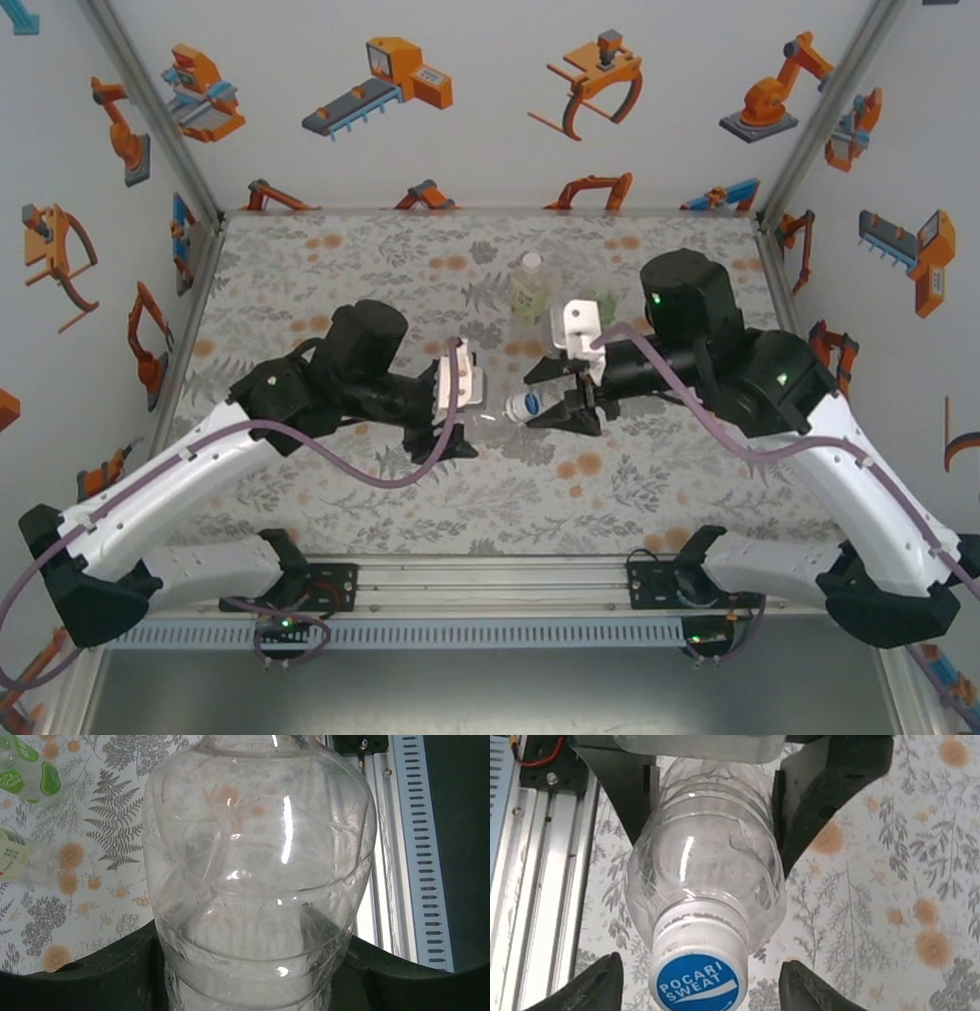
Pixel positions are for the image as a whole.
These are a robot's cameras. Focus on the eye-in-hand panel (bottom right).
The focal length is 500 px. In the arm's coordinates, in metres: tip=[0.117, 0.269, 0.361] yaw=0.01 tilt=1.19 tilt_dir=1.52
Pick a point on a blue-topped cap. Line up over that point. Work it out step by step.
Blue-topped cap: pixel (698, 984)
Spot straight below the gripper: (700, 970)
Error right in the image ~ -0.001 m
Error up in the image ~ -0.005 m
Image right, in the arm's axes = (cos(yaw), sin(yaw)) = (cos(0.01), sin(0.01)) = (1.000, 0.010)
Image up, in the arm's axes = (-sin(yaw), cos(yaw)) = (-0.010, 1.000)
Move = error right * image right + error up * image up = -0.001 * (1.000, 0.010) + (-0.005) * (-0.010, 1.000) = (-0.001, -0.005) m
New position = tip + move = (0.117, 0.269) + (-0.001, -0.005) = (0.116, 0.264) m
Distance to move = sqrt((-0.001)**2 + (-0.005)**2) = 0.005 m
Lined up to begin with (within 0.02 m)? 0.005 < 0.02, so yes
